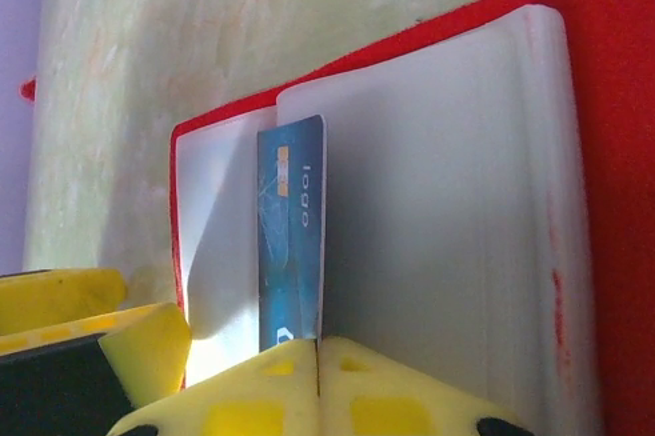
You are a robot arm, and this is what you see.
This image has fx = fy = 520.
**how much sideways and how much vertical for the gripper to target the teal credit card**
left by 0.5 cm, up by 2.8 cm

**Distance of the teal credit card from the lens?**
11.2 cm

